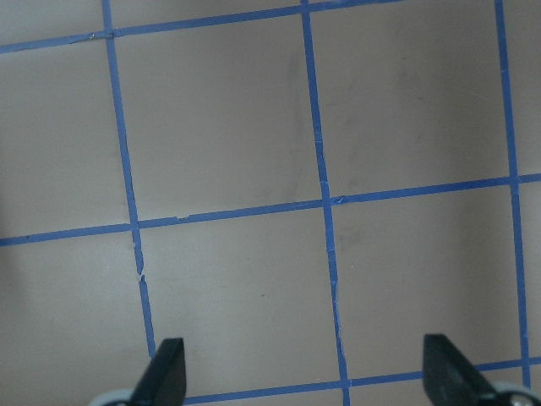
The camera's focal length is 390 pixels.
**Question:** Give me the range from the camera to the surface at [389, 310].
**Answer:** I'd say 19.7 inches.

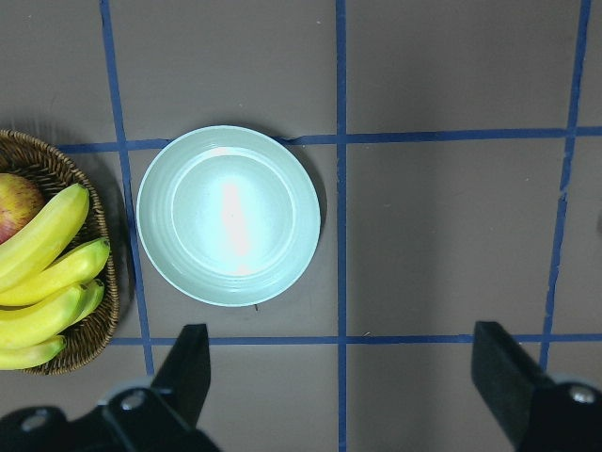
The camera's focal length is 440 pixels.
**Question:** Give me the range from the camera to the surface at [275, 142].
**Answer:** I'd say 17.6 inches.

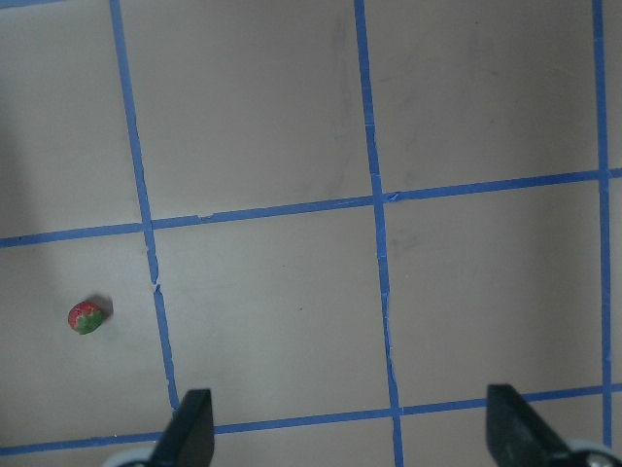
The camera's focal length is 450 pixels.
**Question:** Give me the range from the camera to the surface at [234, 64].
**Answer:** I'd say 17.8 inches.

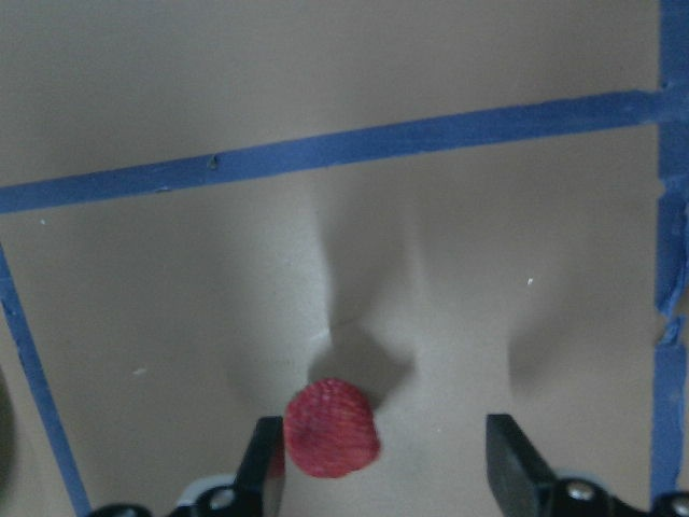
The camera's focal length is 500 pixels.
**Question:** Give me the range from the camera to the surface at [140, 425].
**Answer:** I'd say 8.1 inches.

